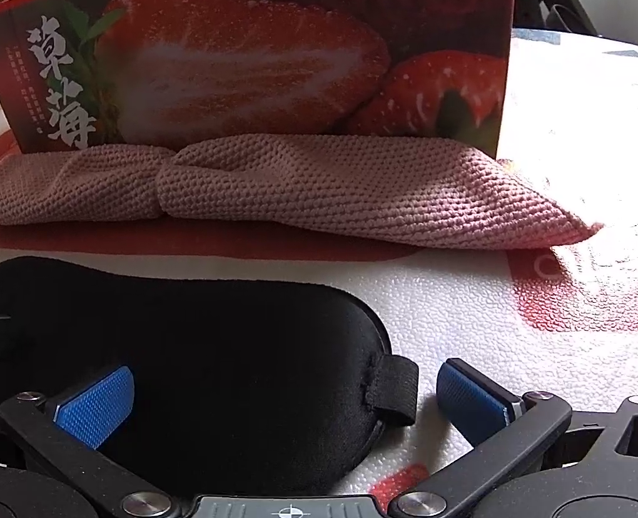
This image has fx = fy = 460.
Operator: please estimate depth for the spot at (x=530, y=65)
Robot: 37 centimetres.
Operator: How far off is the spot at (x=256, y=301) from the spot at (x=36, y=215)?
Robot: 15 centimetres.
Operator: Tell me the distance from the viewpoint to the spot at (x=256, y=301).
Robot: 18 centimetres.
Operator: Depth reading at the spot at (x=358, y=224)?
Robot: 20 centimetres.
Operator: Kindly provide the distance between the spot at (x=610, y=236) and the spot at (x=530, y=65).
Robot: 24 centimetres.
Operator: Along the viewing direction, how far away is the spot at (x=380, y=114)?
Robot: 23 centimetres.
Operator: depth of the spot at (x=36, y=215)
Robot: 23 centimetres.
